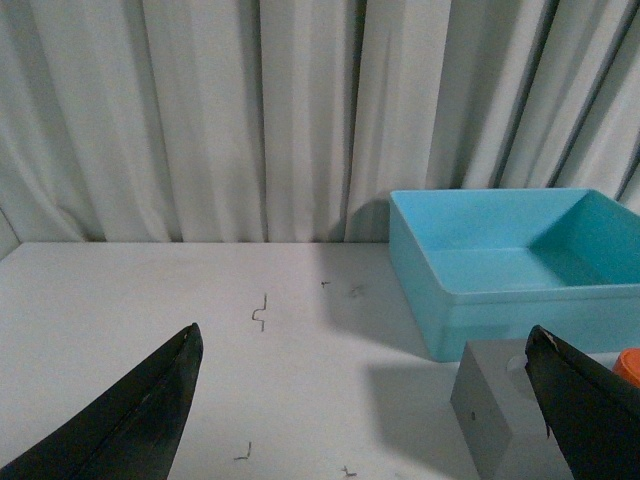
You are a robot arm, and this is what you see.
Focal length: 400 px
The separation between the fingertips and the round-recess cube @ column 490, row 410 measures 10.1 in.
